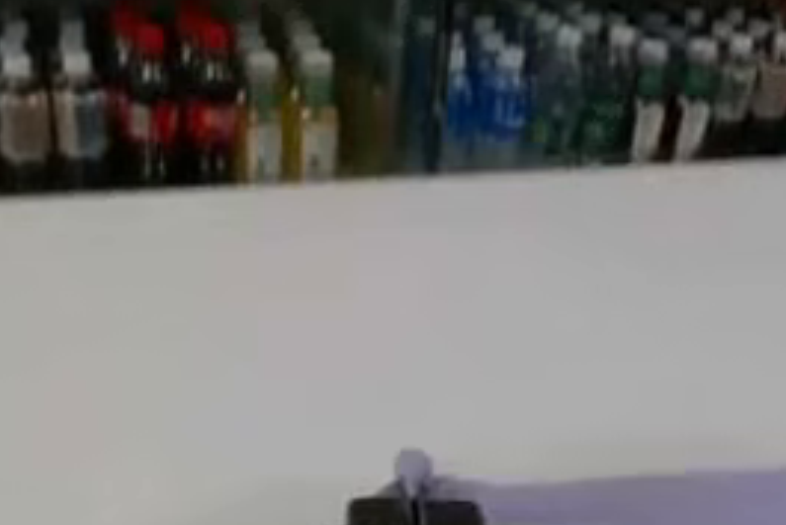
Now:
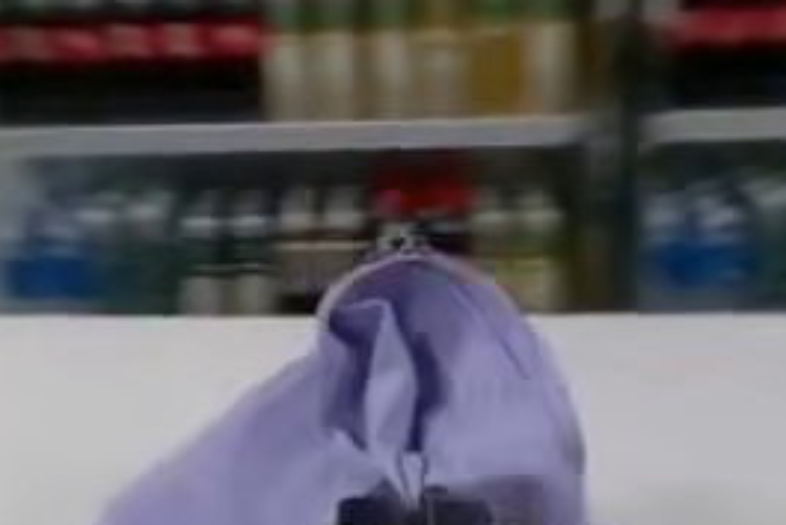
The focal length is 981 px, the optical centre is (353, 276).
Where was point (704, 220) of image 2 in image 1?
[495, 62]
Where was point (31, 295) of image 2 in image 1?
out of view
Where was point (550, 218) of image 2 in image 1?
[325, 61]
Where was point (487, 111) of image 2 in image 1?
out of view
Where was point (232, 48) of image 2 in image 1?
out of view
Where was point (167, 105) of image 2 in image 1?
out of view
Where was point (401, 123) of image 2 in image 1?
out of view
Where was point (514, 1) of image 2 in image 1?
out of view
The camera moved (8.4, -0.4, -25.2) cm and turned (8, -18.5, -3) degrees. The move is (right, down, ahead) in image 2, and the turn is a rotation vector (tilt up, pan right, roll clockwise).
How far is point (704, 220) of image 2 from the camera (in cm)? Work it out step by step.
Match in image 1: (495, 62)
Lens distortion: small
Corrected for the turn = (495, 62) rotated by (-8, 18.5, 3) degrees = (849, 205)
Disparity in x = 849 - 704 = 145 px
Pixels from centre = 849 - 353 = 496 px
Depth = (focal length * move right - pixels from centre * move ahead) / disparity = (981 * 8.4 - 496 * (-25.2)) / 145 = (8240.4 - (-12499.2)) / 145 = 20739.6 / 145 = 143.0 cm
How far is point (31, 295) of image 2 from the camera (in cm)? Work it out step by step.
Match in image 1: out of view, so can't triangulate
Estimated depth ≈ 149.0 cm
